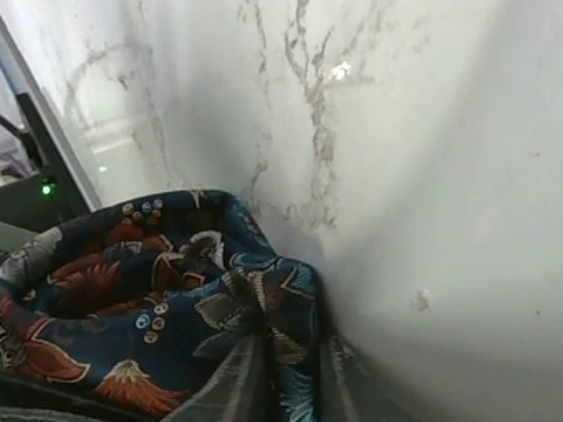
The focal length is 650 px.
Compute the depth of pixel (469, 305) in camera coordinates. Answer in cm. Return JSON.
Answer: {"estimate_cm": 9.6}
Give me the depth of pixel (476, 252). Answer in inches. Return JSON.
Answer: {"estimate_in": 3.5}
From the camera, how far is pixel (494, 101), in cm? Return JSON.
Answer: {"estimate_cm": 7.7}
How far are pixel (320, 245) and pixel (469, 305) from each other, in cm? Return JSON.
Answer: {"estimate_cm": 4.6}
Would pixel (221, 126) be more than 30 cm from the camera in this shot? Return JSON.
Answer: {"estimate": false}
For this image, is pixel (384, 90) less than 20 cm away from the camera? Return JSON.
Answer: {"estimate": true}
